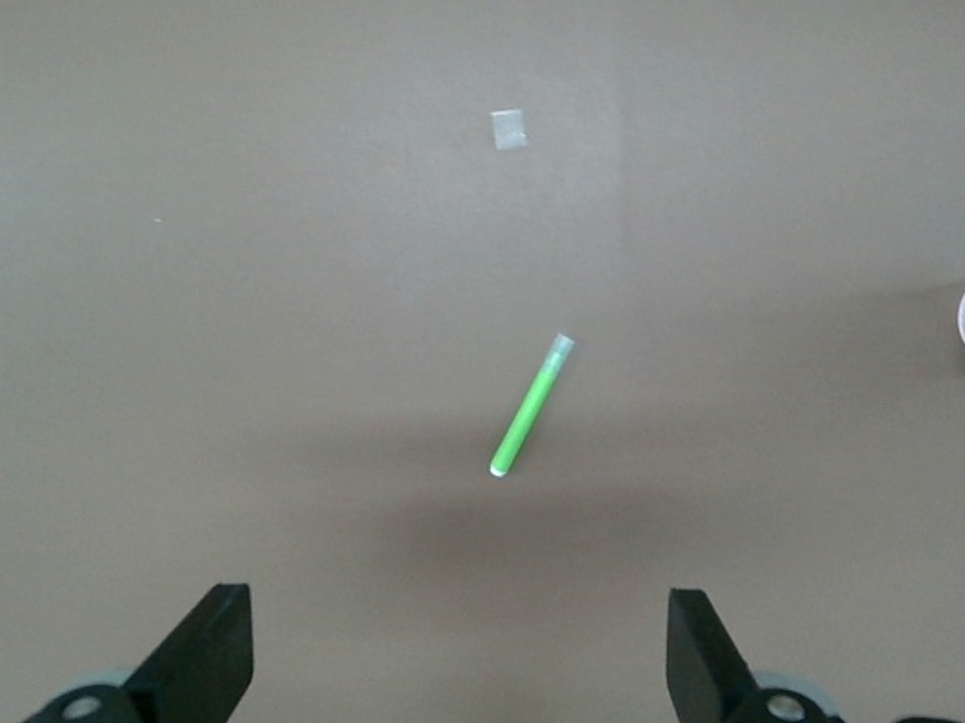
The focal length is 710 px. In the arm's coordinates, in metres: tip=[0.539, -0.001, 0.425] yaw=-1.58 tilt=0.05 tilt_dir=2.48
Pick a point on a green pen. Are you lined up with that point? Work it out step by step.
Green pen: at (544, 382)
Spot straight below the gripper: (510, 345)
Gap right in the image ≈ 0.027 m
Gap up in the image ≈ -0.031 m
Image right, in the arm's axes = (cos(yaw), sin(yaw)) = (cos(-1.58), sin(-1.58)) = (-0.009, -1.000)
Image up, in the arm's axes = (-sin(yaw), cos(yaw)) = (1.000, -0.009)
Move = gap right * image right + gap up * image up = 0.027 * (-0.009, -1.000) + (-0.031) * (1.000, -0.009) = (-0.031, -0.027) m
New position = tip + move = (0.539, -0.001) + (-0.031, -0.027) = (0.508, -0.028) m
Distance to move = sqrt((-0.031)^2 + (-0.027)^2) = 0.041 m
Lined up (within 0.02 m)? 0.041 >= 0.02, so no
